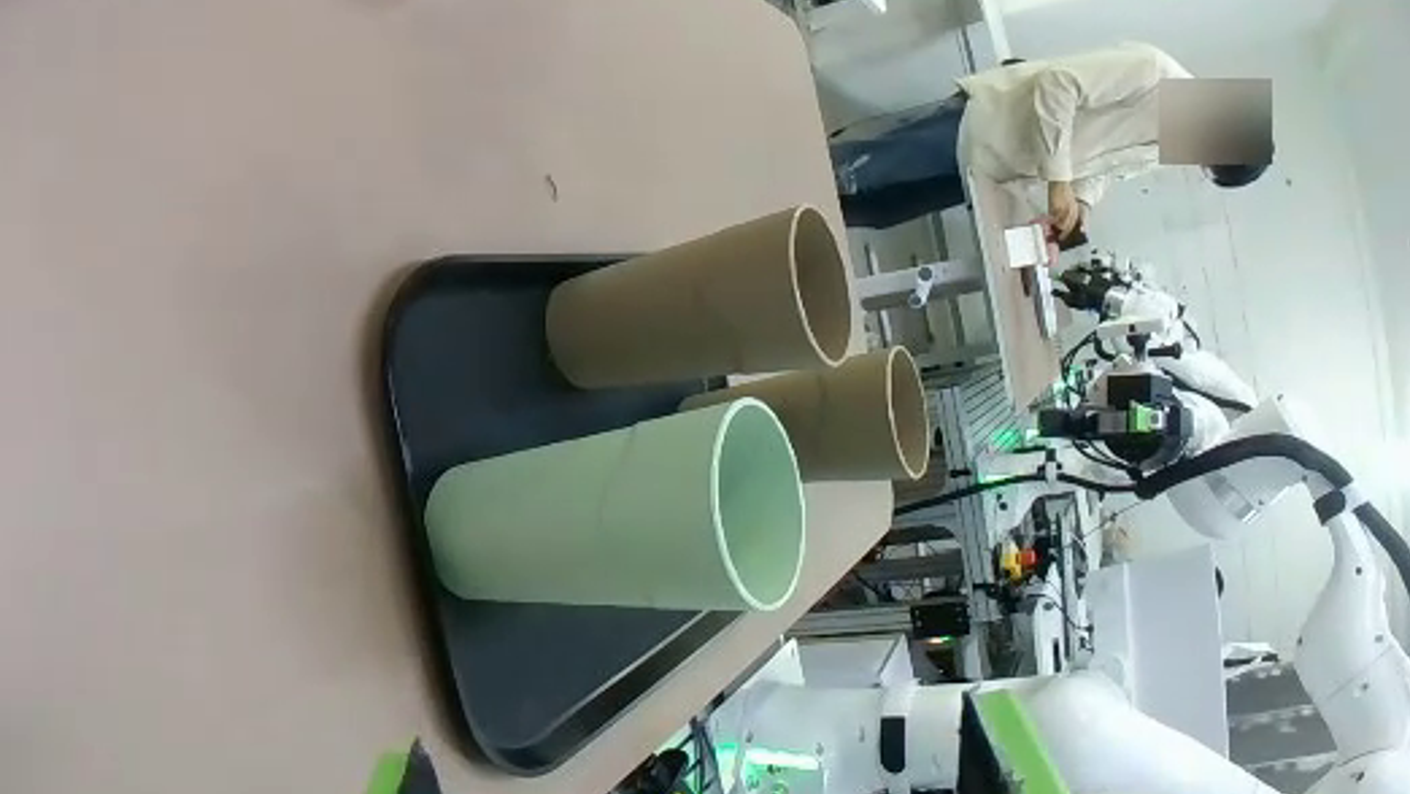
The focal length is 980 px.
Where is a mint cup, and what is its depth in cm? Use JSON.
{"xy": [673, 514], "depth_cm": 36.3}
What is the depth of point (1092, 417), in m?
0.90
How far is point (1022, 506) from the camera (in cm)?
251.8
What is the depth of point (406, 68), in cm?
46.9
